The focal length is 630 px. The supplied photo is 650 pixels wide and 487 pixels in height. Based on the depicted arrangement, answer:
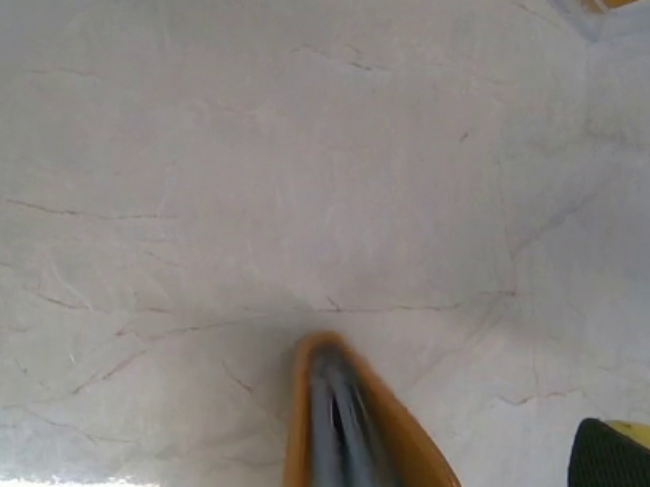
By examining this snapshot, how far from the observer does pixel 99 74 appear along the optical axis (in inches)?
5.88

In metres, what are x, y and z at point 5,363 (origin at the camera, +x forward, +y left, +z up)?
(0.147, 0.078, -0.030)

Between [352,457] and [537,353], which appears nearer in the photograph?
[352,457]

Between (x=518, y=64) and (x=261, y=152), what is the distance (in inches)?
4.85

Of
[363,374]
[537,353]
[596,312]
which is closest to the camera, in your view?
[363,374]

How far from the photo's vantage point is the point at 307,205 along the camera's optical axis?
0.20 meters

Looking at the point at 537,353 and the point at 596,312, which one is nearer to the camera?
the point at 537,353

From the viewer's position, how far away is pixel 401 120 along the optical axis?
216 mm

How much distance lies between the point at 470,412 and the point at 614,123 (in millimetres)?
149

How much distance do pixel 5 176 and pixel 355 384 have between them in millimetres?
117

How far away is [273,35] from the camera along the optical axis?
179mm

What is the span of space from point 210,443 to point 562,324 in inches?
7.27

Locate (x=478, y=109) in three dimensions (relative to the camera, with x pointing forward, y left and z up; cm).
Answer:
(24.0, -5.7, 5.0)

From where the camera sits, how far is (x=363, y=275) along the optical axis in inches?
8.59

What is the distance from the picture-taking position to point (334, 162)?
201 mm

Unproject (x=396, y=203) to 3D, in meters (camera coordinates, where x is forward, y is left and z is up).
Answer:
(0.222, -0.025, 0.014)

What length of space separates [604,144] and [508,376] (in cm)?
11.5

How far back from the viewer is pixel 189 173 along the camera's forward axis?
17.0cm

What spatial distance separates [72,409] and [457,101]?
16.5cm

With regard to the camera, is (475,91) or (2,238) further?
(475,91)

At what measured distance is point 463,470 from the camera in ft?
0.90

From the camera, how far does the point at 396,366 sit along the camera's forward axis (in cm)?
23.7

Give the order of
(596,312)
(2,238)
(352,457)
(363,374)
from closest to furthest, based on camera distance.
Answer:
(2,238) < (352,457) < (363,374) < (596,312)
